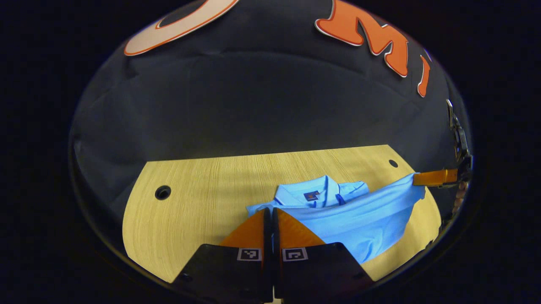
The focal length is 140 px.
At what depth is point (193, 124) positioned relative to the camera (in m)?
0.287

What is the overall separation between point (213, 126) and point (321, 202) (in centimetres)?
32.8

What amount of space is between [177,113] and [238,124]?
158 mm

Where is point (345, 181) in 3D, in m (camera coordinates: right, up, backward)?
(0.215, -0.086, -0.339)

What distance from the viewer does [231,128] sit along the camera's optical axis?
319 millimetres

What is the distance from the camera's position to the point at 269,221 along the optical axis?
112 mm

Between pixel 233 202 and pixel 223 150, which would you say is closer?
pixel 233 202

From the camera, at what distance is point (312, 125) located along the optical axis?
1.138ft

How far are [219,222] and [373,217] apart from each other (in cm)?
35.0

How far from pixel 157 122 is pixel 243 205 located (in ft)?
1.060

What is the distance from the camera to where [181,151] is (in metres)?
0.349

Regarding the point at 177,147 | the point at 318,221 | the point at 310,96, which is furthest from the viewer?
the point at 177,147

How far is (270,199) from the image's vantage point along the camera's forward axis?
293 mm

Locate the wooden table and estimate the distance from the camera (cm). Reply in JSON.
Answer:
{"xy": [203, 190], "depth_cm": 29.6}

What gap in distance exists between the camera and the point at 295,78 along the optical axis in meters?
0.238

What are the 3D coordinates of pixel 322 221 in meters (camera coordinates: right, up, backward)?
(0.102, -0.148, -0.221)

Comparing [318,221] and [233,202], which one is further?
[233,202]

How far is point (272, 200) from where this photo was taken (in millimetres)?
291
